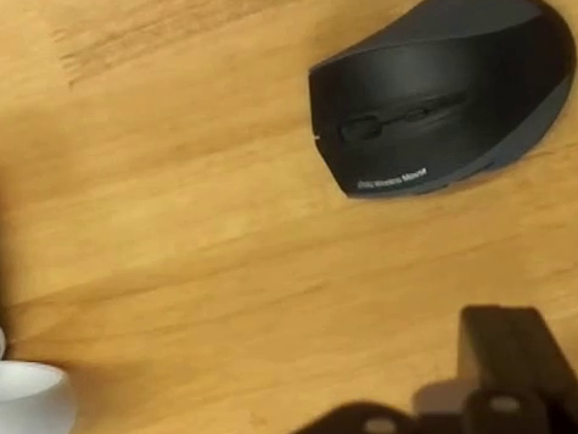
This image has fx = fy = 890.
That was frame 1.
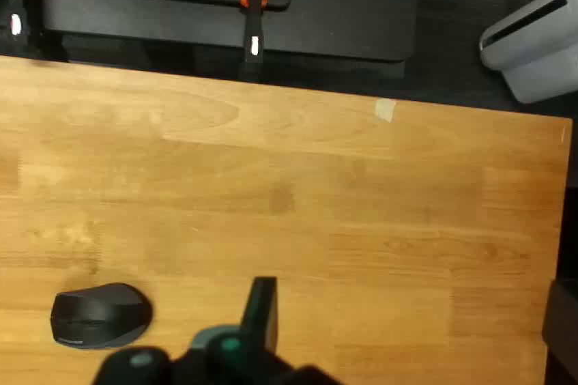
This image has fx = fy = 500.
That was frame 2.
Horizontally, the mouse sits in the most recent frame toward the left.
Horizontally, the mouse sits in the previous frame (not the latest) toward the right.
